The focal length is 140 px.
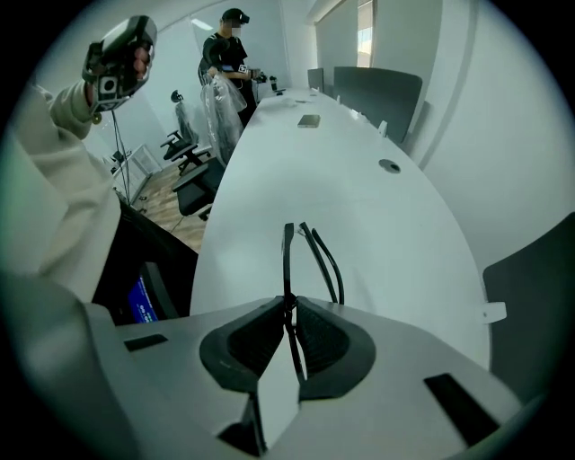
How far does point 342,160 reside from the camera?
1.097 feet

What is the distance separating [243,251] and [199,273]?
0.095 metres

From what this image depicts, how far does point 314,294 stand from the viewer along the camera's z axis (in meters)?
0.186

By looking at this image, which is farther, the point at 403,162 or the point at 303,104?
the point at 303,104

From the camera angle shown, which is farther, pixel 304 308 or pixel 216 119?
pixel 216 119

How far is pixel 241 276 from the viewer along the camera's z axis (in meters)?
0.209

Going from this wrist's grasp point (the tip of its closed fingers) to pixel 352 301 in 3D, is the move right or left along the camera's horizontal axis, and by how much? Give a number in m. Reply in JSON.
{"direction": "right", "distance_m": 0.098}

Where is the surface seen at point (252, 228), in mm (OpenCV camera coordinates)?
(-70, -1, 252)

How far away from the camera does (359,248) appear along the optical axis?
0.211 m

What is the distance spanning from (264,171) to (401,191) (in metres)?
0.347

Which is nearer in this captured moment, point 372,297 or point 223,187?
point 372,297

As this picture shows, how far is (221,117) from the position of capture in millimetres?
499

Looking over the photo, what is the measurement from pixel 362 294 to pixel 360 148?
1.357ft

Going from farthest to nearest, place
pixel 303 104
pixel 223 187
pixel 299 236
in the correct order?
pixel 303 104 → pixel 223 187 → pixel 299 236

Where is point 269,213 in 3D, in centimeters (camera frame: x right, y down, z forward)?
(-4.1, -3.1, 26.7)

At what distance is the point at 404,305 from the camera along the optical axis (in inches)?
6.09

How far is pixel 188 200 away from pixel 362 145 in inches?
36.58

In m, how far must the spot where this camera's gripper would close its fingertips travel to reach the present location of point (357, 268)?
0.144

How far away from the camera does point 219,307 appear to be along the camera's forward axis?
185mm

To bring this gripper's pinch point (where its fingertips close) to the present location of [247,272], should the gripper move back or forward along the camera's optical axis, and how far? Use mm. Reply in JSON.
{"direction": "forward", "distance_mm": 105}

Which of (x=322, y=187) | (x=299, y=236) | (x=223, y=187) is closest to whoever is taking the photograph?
(x=299, y=236)

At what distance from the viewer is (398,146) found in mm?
363

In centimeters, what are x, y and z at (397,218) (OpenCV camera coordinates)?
(21.7, -2.1, 23.0)

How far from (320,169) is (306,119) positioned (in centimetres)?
39.9

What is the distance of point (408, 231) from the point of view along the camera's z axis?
0.214 m

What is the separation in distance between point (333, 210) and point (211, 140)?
2.861 feet

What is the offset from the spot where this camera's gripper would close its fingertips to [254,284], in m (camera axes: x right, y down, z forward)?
(-0.048, 0.034, 0.094)
